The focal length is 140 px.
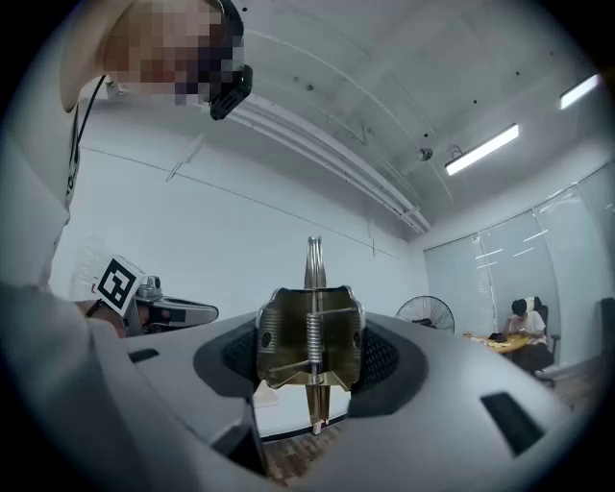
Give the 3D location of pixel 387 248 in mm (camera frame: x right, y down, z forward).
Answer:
(1339, 106, 2321)

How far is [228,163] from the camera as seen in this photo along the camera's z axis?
129.9 cm

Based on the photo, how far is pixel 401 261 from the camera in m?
2.451

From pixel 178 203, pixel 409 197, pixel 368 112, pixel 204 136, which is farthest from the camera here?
pixel 409 197

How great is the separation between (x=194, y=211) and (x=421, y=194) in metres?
4.001

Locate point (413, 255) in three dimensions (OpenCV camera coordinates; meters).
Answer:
(2.202, 0.274, 2.695)

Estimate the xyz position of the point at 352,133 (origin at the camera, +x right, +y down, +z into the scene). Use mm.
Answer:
(555, -1430, 1601)

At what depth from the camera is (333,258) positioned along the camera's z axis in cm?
159.3

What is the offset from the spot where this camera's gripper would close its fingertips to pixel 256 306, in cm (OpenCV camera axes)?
(-40.4, 43.6, 91.7)

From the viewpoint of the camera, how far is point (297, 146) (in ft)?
4.549

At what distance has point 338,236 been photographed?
175.5cm

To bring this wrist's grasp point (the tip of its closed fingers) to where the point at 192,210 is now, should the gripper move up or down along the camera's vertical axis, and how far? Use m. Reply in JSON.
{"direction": "up", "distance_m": 0.310}

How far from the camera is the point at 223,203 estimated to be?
1.151 m

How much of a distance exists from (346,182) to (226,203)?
191.6cm

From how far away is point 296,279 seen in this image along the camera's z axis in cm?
128.0

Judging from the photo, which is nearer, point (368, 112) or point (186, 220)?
point (186, 220)

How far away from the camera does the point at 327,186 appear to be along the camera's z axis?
1998mm

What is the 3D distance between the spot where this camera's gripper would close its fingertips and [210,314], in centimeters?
17.8

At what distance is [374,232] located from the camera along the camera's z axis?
2.243 m

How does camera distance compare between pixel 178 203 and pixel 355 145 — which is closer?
pixel 178 203

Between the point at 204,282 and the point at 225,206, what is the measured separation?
666 millimetres

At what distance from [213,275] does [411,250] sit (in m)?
3.420

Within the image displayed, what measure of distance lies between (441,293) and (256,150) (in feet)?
12.068

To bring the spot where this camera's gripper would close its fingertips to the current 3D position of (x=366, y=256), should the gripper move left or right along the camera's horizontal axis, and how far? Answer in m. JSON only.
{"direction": "right", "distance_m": 0.792}

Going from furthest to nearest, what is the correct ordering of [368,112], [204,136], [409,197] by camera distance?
[409,197] > [368,112] > [204,136]

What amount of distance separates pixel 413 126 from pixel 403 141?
1.107ft

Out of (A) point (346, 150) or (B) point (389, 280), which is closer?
(A) point (346, 150)
